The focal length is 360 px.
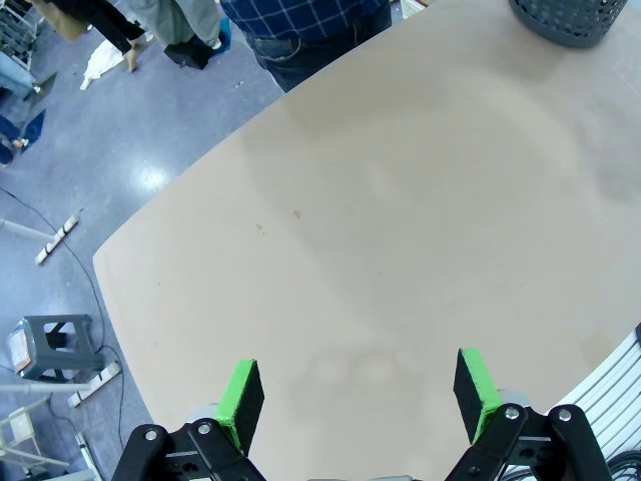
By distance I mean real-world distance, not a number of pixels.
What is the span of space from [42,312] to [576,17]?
2.635 metres

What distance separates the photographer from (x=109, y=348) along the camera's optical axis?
1.551 meters

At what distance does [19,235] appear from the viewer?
1.985m

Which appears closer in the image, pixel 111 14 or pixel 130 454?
pixel 130 454

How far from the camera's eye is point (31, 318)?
4.235 feet

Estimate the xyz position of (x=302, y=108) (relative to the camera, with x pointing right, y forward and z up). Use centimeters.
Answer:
(-2.5, 52.4, 20.6)

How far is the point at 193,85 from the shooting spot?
5.838 ft

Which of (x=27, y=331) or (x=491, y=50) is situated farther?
(x=27, y=331)

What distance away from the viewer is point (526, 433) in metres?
0.086

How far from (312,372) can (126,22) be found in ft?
7.961

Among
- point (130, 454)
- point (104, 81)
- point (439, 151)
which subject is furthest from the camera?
point (104, 81)

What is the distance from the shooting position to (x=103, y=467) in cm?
145.7

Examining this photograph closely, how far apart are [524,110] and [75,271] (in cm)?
213.8

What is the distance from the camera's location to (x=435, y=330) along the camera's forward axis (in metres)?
0.409

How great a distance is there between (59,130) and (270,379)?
2.677m

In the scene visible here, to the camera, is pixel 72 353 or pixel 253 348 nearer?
pixel 253 348

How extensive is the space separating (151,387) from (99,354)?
1.418 meters

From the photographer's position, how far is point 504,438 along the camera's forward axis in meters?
0.079

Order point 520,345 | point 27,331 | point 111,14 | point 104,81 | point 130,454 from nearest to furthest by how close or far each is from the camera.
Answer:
point 130,454
point 520,345
point 27,331
point 111,14
point 104,81

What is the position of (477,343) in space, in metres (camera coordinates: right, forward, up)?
(0.187, 0.392, -0.117)

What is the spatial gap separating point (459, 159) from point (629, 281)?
29.0 cm

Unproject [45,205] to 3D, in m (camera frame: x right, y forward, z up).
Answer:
(-1.851, 1.945, 0.263)

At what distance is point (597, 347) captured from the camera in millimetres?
345
